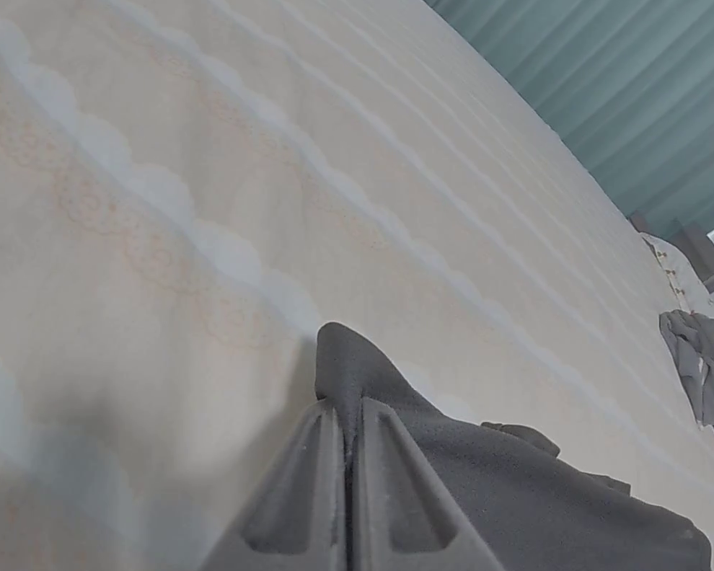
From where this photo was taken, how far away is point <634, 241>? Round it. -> 0.98 m.
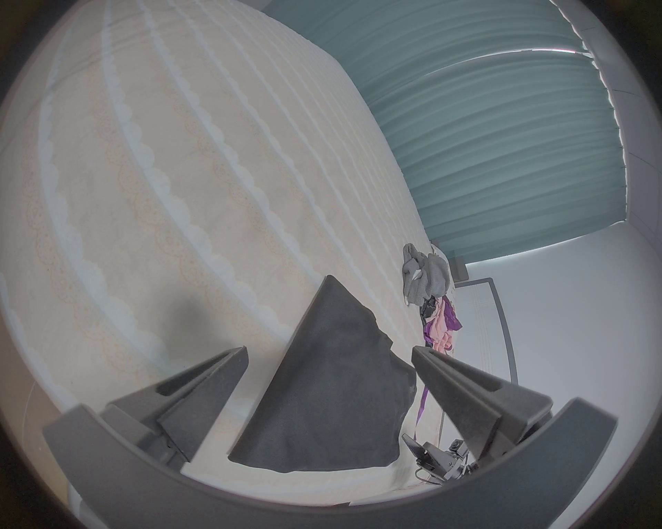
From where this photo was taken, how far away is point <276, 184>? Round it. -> 0.19 m.
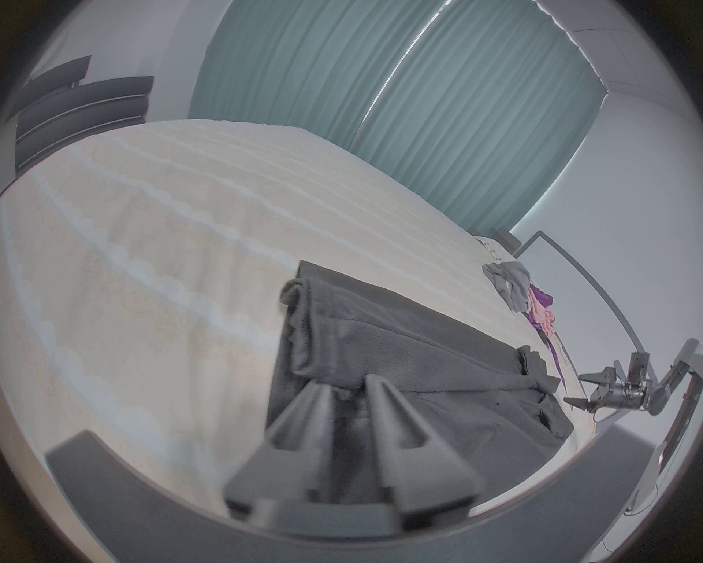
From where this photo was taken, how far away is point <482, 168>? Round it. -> 1.25 m.
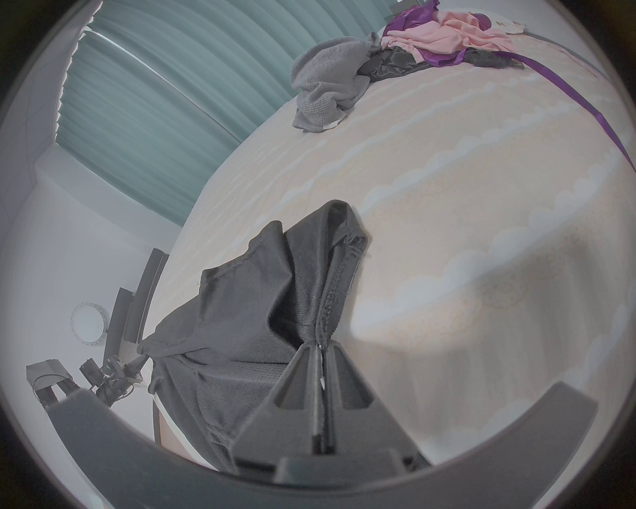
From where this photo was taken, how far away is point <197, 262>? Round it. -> 0.33 m.
